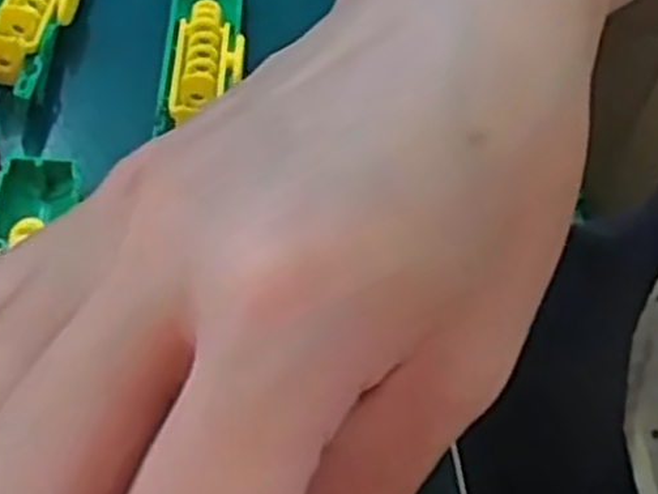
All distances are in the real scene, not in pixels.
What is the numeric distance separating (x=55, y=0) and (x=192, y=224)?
0.135 m

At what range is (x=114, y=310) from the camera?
0.133 meters

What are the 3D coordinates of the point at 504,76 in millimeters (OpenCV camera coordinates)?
(27, -27, 150)

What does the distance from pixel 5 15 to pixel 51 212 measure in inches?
2.09

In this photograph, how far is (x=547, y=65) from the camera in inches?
6.05

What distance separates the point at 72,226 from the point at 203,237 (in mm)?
30

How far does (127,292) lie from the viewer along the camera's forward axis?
0.133 m

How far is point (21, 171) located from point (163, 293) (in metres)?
0.102

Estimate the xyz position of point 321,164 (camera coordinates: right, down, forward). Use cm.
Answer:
(-0.1, -1.1, 13.1)

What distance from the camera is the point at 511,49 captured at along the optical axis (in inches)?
6.08

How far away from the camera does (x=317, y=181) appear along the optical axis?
129mm

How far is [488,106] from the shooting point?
14.5cm

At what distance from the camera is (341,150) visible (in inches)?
5.19

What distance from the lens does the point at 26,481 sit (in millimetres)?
126

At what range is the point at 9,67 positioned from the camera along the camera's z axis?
23.1 centimetres

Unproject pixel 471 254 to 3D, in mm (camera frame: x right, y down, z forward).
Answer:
(20, 1, 139)
